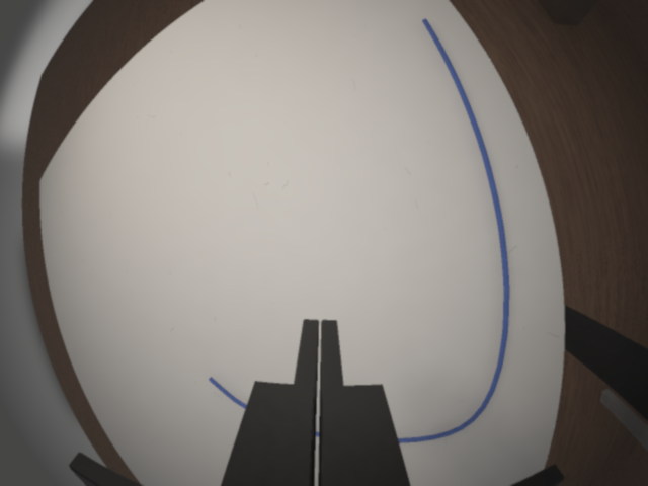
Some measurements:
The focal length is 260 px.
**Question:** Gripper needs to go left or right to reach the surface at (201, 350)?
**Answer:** left

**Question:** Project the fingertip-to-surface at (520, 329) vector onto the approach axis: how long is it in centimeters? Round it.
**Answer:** roughly 4 centimetres

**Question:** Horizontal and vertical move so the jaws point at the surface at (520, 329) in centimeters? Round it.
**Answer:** right: 17 centimetres / down: 4 centimetres

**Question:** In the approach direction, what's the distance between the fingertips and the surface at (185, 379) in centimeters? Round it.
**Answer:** roughly 11 centimetres

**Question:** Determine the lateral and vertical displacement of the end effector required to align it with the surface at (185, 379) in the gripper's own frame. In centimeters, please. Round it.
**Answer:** left: 16 centimetres / down: 15 centimetres

